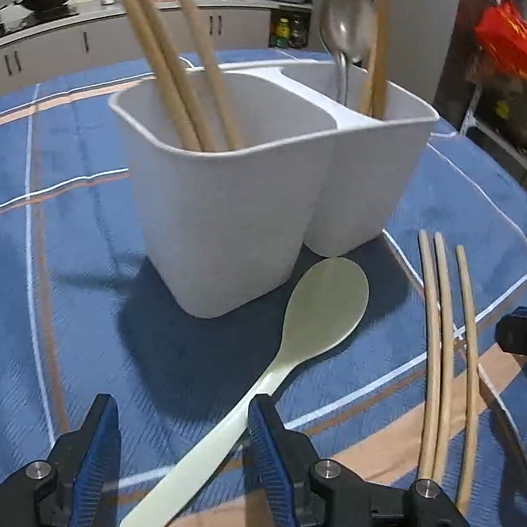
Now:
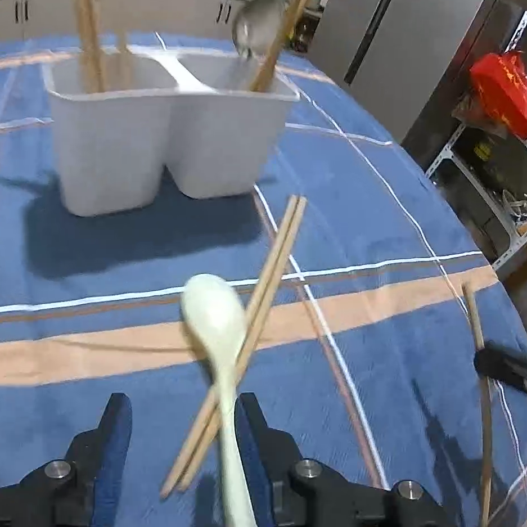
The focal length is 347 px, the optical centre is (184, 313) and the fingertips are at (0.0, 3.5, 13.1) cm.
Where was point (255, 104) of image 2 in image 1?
[408, 130]
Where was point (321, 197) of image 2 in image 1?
[438, 221]
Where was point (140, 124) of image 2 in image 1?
[299, 177]
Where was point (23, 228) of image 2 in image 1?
[120, 345]
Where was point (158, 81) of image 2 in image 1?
[286, 112]
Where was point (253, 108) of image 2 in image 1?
[405, 135]
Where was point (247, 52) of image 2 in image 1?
[343, 56]
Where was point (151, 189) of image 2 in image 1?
[294, 260]
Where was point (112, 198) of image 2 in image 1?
[251, 284]
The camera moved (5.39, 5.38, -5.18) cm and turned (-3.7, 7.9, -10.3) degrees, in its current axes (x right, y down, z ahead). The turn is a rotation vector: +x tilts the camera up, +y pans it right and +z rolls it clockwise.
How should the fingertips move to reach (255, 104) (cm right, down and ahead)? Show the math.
Same point in image 1: (408, 130)
Lens distortion: too large to triangulate
Estimated depth ~ 17.4 cm
Right of the camera ~ 4.2 cm
Down from the camera ~ -12.3 cm
Offset = (right, down, depth) - fingertips = (4.2, -12.3, 17.4) - (0.0, 3.5, 13.1) = (4.2, -15.8, 4.3) cm
Would closing now pinch that exact spot? no
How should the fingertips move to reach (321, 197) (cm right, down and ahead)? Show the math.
Same point in image 1: (438, 221)
Lens distortion: too large to triangulate
Estimated depth ~ 28.2 cm
Right of the camera ~ 12.4 cm
Down from the camera ~ -10.5 cm
Offset = (right, down, depth) - fingertips = (12.4, -10.5, 28.2) - (0.0, 3.5, 13.1) = (12.4, -14.0, 15.1) cm
Would closing now pinch that exact spot? no
